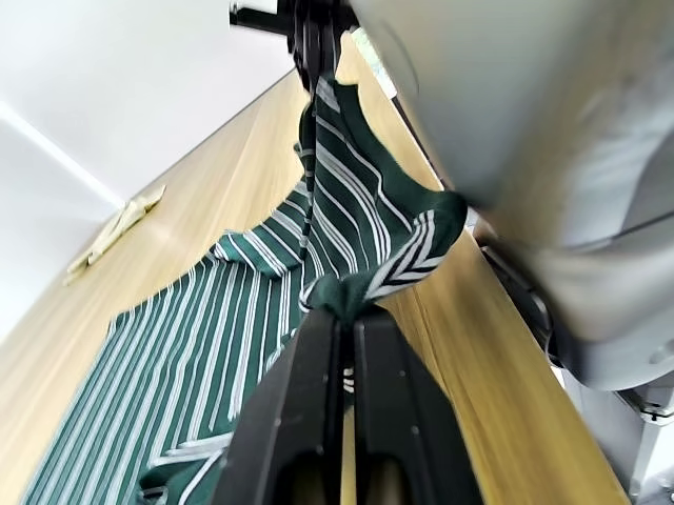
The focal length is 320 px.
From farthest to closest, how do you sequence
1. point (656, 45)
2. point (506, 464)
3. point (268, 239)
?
point (268, 239), point (506, 464), point (656, 45)

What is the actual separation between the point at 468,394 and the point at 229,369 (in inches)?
5.41

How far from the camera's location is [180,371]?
0.224 metres

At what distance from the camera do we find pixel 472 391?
134 mm

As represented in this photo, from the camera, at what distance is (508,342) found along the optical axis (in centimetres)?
13.9

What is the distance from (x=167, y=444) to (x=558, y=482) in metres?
0.194

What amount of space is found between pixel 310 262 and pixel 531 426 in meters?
0.148

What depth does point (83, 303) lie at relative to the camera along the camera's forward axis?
0.537 meters

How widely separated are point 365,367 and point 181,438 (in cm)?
16.9

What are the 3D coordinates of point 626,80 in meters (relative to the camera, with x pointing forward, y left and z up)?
(0.079, -0.071, 0.049)

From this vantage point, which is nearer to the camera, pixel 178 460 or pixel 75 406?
pixel 178 460

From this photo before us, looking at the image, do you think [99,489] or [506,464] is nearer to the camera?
[506,464]

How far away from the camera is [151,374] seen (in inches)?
9.62

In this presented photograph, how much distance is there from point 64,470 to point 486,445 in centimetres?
31.0

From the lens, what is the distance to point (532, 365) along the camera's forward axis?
129 mm

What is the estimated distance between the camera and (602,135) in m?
0.091

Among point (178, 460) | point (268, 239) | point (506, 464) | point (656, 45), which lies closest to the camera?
point (656, 45)

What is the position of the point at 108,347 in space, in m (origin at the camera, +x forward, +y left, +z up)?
(0.331, 0.242, -0.076)

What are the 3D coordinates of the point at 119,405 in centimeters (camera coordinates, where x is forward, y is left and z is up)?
(24.3, 17.0, -10.0)

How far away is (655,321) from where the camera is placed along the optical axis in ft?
0.440

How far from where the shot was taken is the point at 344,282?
0.290 feet

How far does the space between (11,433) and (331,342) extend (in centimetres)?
52.0

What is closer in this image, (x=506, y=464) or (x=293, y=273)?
(x=506, y=464)
